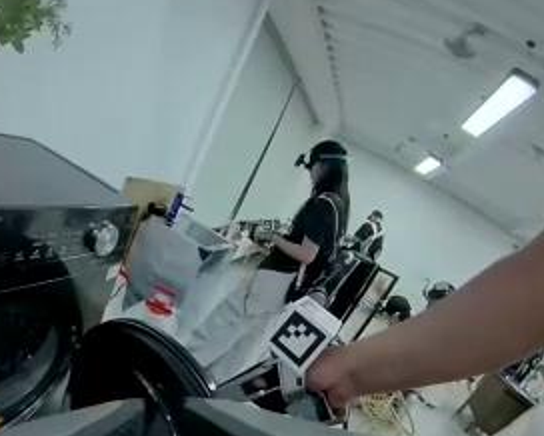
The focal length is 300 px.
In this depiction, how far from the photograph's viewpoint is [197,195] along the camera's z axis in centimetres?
261.9

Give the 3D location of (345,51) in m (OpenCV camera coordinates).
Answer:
(0.847, -1.762, 3.230)

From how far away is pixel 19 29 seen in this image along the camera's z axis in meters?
0.361

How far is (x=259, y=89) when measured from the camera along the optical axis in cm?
286.4

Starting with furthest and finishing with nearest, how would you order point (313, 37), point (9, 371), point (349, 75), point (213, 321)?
1. point (349, 75)
2. point (313, 37)
3. point (213, 321)
4. point (9, 371)

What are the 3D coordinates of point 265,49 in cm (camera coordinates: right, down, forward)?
(0.8, -149.2, 262.2)

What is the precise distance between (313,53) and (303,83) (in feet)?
1.957

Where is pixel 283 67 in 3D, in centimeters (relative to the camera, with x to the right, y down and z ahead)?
(17.7, -158.3, 318.4)

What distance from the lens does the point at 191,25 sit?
1479 mm

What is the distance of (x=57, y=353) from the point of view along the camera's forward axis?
51.6 cm

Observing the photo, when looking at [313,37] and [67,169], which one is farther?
[313,37]

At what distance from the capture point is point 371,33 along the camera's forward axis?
267.3 centimetres

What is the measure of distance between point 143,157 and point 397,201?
4761mm

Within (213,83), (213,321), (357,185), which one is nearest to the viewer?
(213,321)

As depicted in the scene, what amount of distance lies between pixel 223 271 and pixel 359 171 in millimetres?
4274

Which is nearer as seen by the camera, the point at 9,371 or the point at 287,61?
the point at 9,371

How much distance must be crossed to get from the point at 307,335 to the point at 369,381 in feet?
0.321

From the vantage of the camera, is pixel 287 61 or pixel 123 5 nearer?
pixel 123 5

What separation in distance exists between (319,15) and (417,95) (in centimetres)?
142.3

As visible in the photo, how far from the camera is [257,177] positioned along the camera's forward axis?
3.924 metres

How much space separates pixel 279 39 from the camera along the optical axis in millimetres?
2801

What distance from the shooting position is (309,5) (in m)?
2.486

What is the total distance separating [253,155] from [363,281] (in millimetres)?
1788
